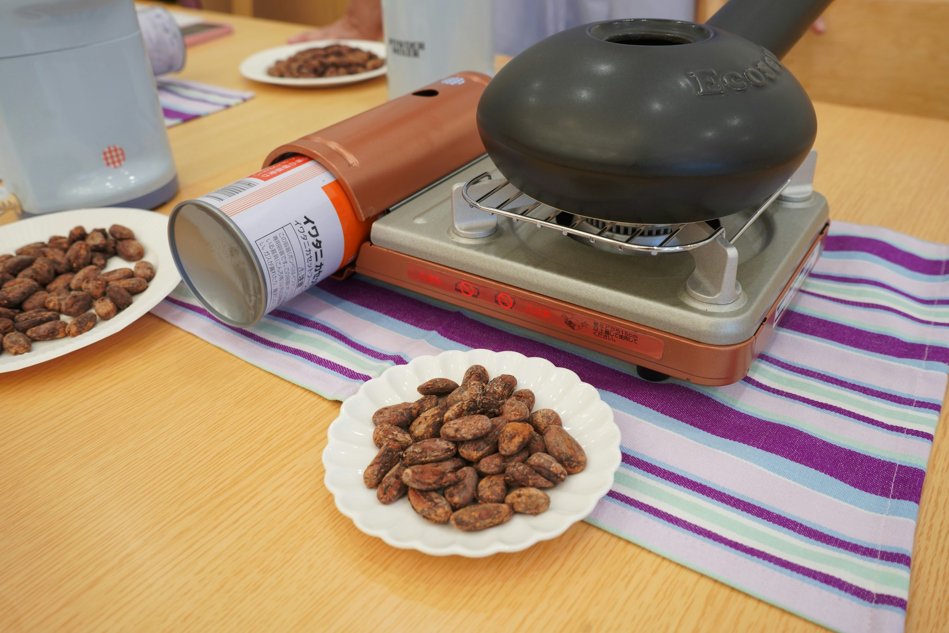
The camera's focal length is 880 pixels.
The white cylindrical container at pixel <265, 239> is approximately 7 cm in width.
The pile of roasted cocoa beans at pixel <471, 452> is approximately 10 cm in width.
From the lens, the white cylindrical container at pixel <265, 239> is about 48 cm away.
